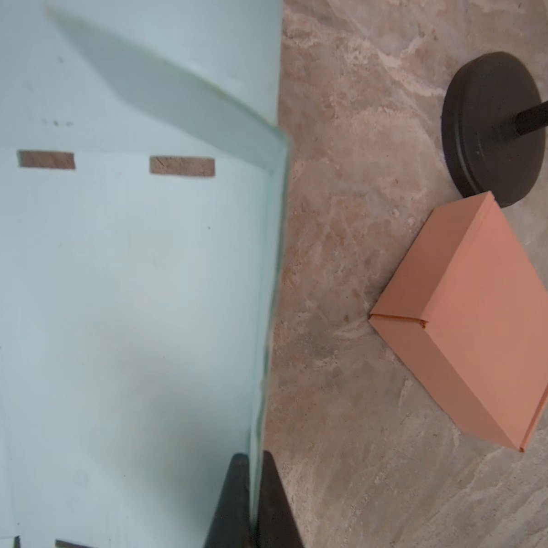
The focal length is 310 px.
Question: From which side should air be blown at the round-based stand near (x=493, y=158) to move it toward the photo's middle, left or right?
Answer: Right

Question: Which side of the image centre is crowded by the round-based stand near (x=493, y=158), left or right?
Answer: Right

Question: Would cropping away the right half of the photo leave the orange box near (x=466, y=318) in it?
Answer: No

